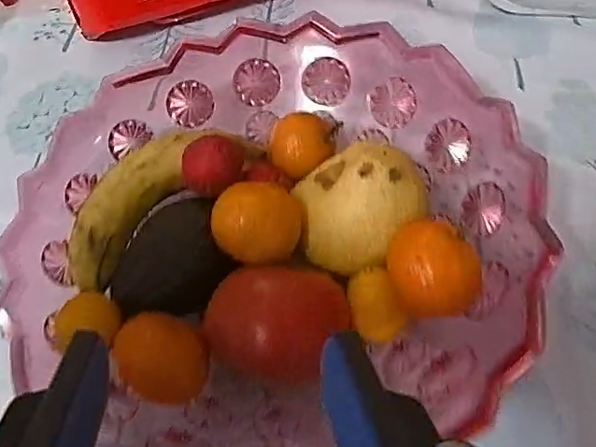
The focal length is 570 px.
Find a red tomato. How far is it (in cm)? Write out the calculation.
Position in the image: (278, 315)
Edges: (261, 378), (292, 267)
Size in the image = √((292 − 261)² + (378 − 267)²) = 115 px
Actual size ≈ 5.0 cm
Depth = focal length × actual size / size in the image = 570 × 5.0 / 115 = 24.8 cm
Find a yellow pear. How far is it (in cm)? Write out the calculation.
Position in the image: (362, 198)
Edges: (304, 249), (415, 164)
Size in the image = √((415 − 304)² + (249 − 164)²) = 140 px
Actual size ≈ 6.6 cm
Depth = focal length × actual size / size in the image = 570 × 6.6 / 140 = 26.9 cm
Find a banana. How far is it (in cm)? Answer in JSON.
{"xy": [120, 198], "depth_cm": 30.0}
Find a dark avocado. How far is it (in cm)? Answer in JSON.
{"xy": [166, 259], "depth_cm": 27.9}
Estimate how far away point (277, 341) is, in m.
0.235
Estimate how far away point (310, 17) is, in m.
0.325
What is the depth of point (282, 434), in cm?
23.9
